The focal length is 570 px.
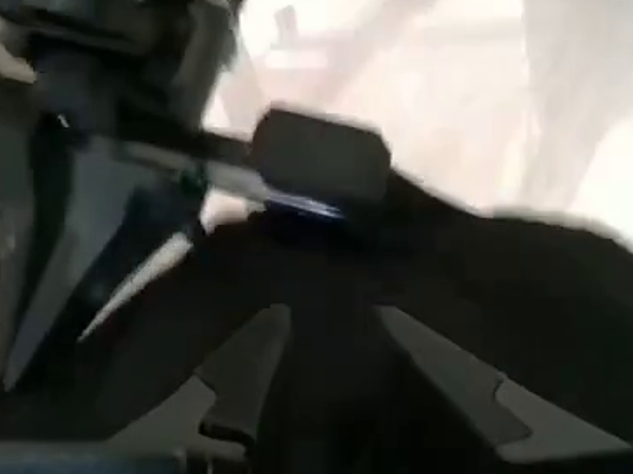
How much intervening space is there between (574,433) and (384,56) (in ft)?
1.097

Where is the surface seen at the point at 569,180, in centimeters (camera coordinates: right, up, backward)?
(11.4, 2.6, -26.5)

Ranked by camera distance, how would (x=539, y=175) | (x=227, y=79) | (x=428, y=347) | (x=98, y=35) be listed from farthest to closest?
(x=227, y=79) → (x=539, y=175) → (x=98, y=35) → (x=428, y=347)

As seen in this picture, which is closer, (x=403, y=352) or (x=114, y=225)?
(x=403, y=352)

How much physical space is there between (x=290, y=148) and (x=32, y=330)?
10.0cm

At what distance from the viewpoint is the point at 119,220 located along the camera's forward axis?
0.175m

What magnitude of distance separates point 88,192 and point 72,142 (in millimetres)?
17

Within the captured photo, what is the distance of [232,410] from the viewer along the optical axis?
6.5cm

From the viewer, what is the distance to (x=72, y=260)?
17.5cm

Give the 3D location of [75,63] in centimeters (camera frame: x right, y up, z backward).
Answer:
(-7.2, 5.2, -16.3)

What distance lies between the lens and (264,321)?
95mm

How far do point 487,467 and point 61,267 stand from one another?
0.496 feet

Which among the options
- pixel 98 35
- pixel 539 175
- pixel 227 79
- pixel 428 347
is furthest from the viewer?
pixel 227 79

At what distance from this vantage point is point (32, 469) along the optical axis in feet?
0.108

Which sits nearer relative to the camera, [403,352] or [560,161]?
[403,352]

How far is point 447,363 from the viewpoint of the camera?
8.0cm

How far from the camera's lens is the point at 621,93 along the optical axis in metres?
0.300

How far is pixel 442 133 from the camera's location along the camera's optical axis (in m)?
0.305

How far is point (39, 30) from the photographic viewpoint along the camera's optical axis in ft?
0.519

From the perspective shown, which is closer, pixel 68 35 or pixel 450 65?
pixel 68 35

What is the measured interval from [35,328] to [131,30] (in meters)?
0.097

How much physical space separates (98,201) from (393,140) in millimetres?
178

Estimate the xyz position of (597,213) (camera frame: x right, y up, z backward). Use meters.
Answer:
(0.119, 0.010, -0.250)
